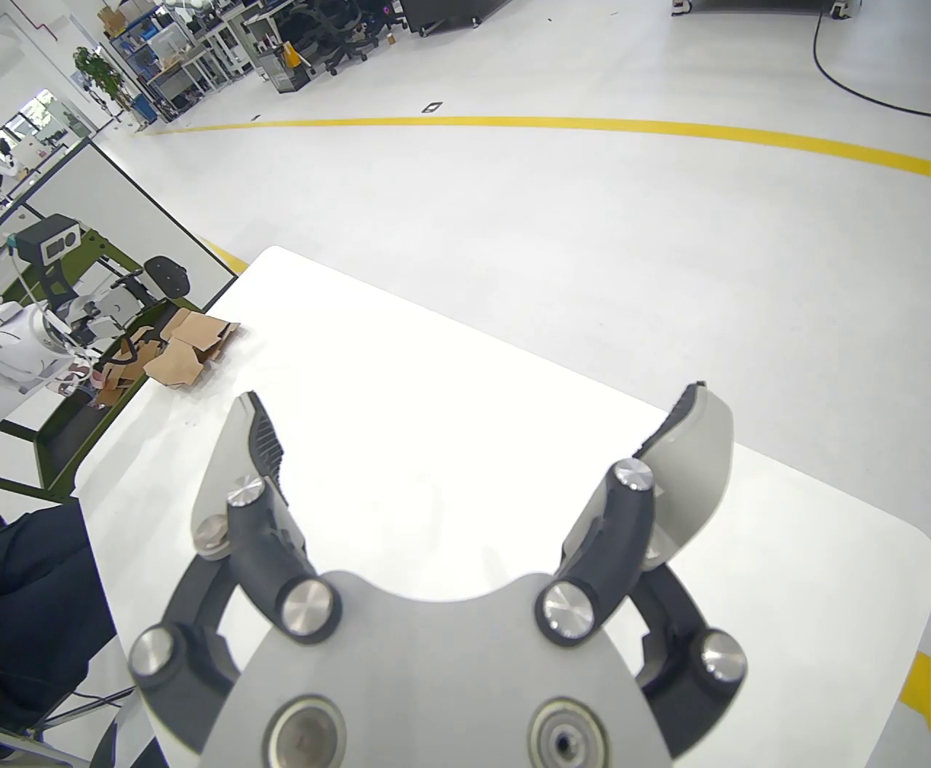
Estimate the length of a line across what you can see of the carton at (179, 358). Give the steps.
Physical span ≈ 14.0 cm
Endpoints: (162, 384), (208, 316)
Span in the image = √((208 − 162)² + (384 − 316)²) = 82 px
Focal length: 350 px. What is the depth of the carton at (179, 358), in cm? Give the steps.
Depth = focal length × physical span ÷ span in the image = 350 × 14.0 ÷ 82 = 59.8 cm
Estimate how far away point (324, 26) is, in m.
2.868
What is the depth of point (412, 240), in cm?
159.5
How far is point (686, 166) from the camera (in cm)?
129.3
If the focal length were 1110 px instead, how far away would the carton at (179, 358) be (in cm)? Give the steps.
Depth = focal length × physical span ÷ span in the image = 1110 × 14.0 ÷ 82 = 189.5 cm
